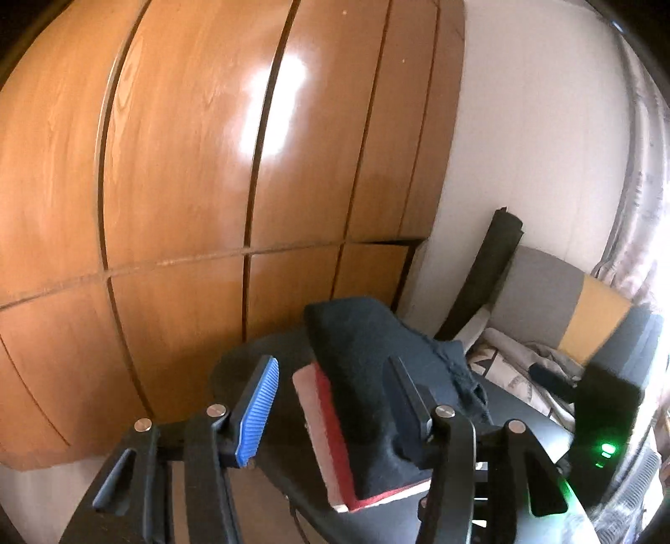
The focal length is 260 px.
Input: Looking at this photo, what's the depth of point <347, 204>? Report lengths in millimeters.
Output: About 839 millimeters
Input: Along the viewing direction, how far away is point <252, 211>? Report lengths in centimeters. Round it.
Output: About 64 centimeters
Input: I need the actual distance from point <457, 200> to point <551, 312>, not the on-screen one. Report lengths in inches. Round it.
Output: About 28 inches
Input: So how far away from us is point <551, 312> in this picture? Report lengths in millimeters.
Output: About 797 millimeters
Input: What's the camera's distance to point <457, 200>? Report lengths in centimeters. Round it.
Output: About 115 centimeters
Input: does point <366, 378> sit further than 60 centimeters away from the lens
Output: No
